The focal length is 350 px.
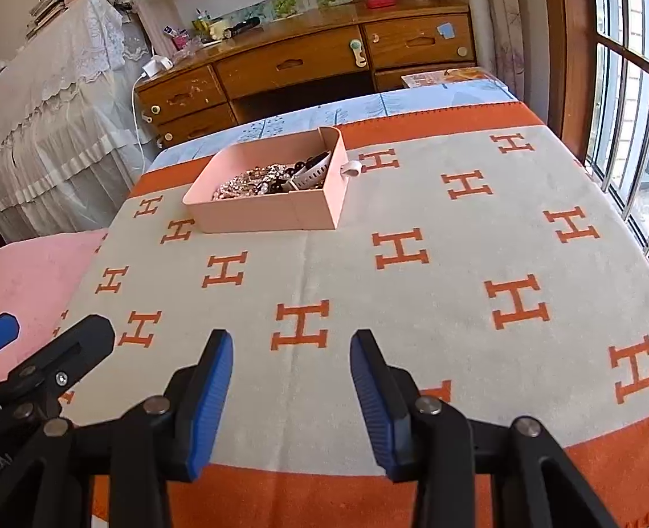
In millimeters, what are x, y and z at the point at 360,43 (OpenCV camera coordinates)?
(124, -656, 890)

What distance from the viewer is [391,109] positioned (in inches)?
19.58

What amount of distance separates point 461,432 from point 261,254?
0.298 metres

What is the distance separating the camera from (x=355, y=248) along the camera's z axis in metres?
0.322

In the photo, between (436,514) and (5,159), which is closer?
(436,514)

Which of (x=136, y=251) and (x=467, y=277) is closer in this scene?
(x=467, y=277)

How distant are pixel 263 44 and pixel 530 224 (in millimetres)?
977

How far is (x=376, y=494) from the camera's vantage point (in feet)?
0.587

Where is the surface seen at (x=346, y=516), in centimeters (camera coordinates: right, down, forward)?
(1.7, 15.4, 17.3)

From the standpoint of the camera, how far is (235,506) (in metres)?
0.188

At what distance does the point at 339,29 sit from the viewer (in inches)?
33.95

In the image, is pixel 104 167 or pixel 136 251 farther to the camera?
pixel 104 167

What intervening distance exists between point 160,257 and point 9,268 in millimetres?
917

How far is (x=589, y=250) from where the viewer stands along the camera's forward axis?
0.809 ft

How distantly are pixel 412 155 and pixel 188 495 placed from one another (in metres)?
0.412

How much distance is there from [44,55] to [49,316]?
1310 millimetres

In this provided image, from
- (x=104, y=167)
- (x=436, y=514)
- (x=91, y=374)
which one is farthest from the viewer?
(x=104, y=167)

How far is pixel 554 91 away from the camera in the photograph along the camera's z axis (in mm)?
695

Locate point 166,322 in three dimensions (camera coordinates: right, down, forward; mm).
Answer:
(-155, 59, 316)

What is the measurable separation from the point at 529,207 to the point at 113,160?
140.0cm

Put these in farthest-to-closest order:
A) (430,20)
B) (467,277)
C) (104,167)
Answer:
(104,167)
(430,20)
(467,277)

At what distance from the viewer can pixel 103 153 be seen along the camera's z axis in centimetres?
113.1

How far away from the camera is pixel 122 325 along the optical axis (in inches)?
12.85
